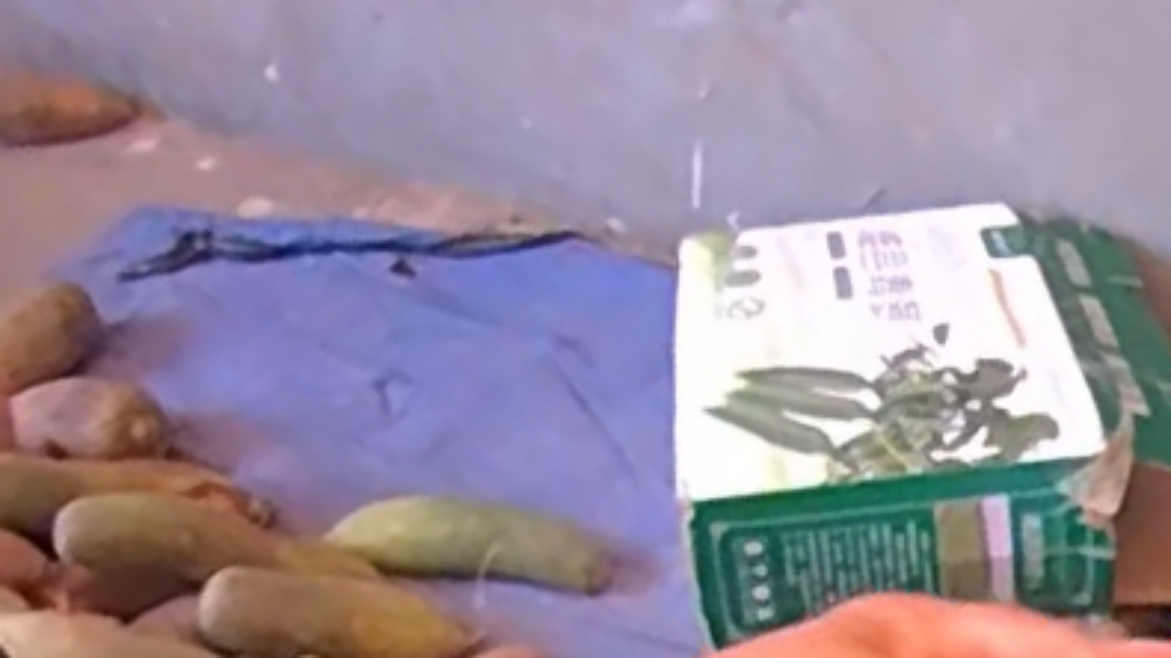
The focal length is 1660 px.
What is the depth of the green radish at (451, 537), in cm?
119.2
